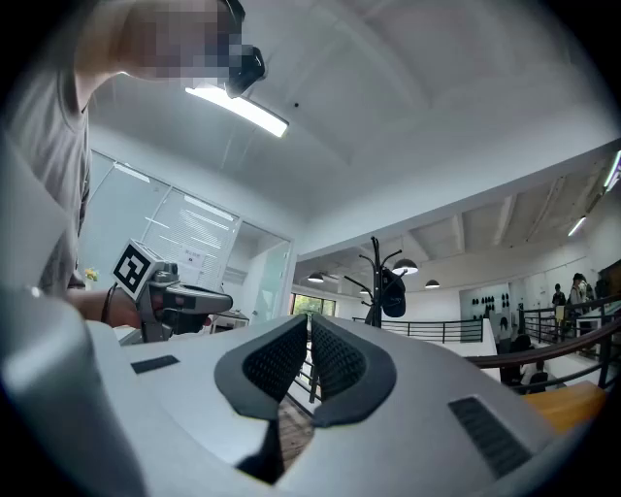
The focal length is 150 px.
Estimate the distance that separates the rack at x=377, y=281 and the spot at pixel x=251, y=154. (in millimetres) About 2791 millimetres
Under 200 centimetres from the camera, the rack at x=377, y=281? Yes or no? Yes
